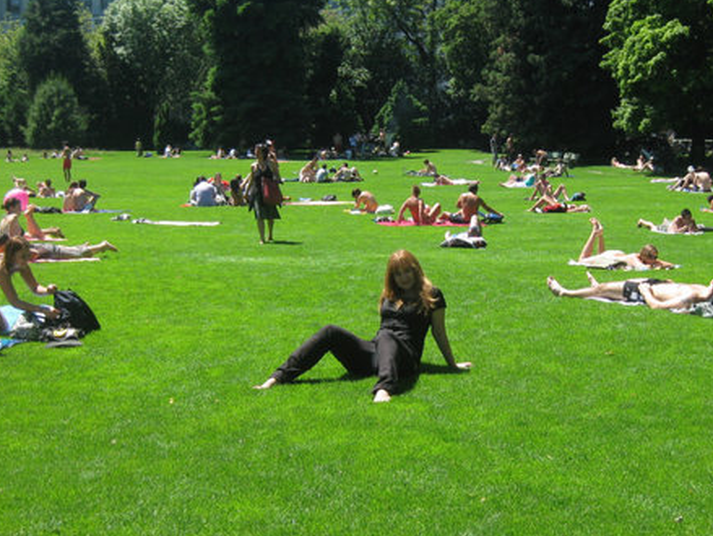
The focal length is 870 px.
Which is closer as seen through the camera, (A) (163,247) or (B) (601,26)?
(A) (163,247)

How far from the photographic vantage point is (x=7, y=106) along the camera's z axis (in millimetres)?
78093

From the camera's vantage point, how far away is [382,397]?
7.31m

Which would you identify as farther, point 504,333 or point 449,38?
point 449,38

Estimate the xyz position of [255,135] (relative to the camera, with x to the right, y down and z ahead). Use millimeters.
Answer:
(-6804, -9023, 60363)

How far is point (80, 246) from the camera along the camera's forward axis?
670 inches

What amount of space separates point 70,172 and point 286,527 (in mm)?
41212

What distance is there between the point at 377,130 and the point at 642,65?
29.8m

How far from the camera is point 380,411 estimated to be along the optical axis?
7078 mm

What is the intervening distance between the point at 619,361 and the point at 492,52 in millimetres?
52139

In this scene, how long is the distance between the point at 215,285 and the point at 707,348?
750 cm

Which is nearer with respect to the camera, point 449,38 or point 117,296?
point 117,296

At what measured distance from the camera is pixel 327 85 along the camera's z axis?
217ft

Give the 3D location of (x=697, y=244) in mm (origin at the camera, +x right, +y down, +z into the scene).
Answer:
(7173, -500, 17790)

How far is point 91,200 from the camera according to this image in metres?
26.1

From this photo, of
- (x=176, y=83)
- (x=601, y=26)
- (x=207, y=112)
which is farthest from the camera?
(x=176, y=83)

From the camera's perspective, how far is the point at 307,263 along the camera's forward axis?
1565 cm

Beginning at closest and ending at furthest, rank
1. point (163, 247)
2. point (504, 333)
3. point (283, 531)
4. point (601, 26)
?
point (283, 531)
point (504, 333)
point (163, 247)
point (601, 26)

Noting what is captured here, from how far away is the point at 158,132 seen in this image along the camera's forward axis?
7035 centimetres

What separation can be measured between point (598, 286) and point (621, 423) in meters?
5.42

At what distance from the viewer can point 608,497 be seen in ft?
17.3

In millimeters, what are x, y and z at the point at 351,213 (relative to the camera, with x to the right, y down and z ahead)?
(-120, -1551, 24996)

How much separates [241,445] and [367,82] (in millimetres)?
65163
